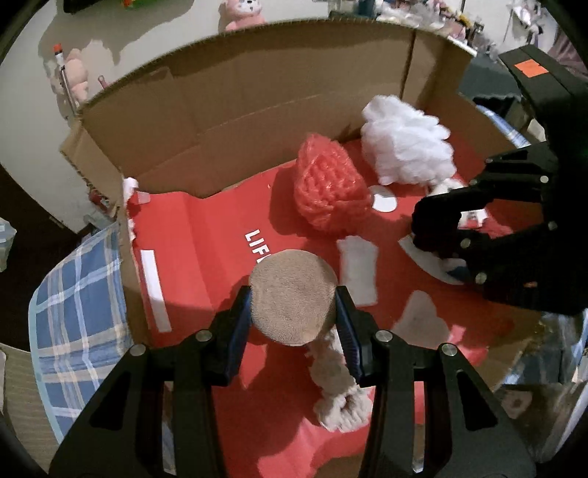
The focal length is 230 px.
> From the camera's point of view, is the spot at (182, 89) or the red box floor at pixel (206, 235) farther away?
the red box floor at pixel (206, 235)
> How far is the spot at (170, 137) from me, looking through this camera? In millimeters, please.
134 millimeters
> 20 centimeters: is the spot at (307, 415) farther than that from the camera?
no
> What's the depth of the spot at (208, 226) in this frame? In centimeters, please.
18.5 centimeters
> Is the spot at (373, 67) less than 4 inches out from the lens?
no
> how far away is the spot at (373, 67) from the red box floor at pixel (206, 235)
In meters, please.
0.208 meters
